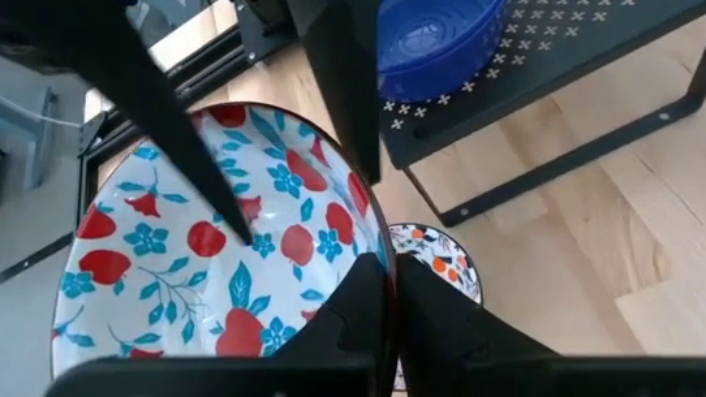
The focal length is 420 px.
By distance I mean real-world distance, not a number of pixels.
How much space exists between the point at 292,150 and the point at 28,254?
2688 mm

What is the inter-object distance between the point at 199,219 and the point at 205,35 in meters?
0.570

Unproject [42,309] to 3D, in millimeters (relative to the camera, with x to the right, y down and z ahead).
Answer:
(-1477, 526, 1972)

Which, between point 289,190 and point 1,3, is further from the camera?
point 289,190

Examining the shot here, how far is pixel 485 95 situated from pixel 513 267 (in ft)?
0.501

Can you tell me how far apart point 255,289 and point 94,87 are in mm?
89

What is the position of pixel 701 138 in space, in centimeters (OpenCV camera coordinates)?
(26.2, -4.5, 31.5)

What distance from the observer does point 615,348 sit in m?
0.286

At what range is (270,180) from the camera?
14.9cm

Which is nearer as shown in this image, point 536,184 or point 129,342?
point 129,342

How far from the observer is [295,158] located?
13.9cm

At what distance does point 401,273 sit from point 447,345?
0.098 feet

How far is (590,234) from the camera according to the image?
0.321m

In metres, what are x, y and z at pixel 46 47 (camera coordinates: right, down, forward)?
(-0.064, -0.032, 0.088)

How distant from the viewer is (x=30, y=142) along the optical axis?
2.566 meters

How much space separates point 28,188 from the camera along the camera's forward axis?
8.033ft

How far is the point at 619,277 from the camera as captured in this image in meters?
0.301

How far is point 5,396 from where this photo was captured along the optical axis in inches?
72.33

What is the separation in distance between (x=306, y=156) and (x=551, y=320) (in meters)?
0.259

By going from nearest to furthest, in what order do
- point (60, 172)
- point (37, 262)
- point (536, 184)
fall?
1. point (536, 184)
2. point (37, 262)
3. point (60, 172)

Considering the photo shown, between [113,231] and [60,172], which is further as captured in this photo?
[60,172]

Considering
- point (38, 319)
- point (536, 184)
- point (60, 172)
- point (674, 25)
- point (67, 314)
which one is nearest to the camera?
point (67, 314)

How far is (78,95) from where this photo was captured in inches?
104.61
